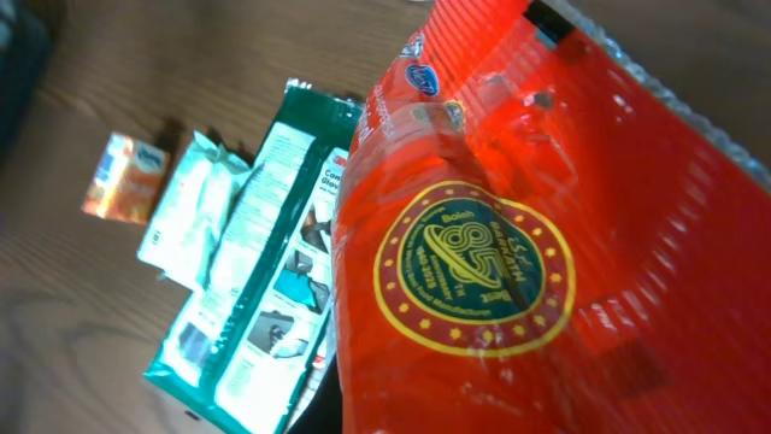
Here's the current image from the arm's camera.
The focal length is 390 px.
The object referred to as the small orange packet near (122, 193) is roughly 7 centimeters long.
In the real scene, the small orange packet near (122, 193) and the mint-green packet near (231, 363) are separated by 18 centimeters, point to point.
In camera coordinates, the small orange packet near (122, 193) has a depth of 34 centimeters.
The distance between the camera and the mint-green packet near (231, 363) comes out to 33 centimeters.
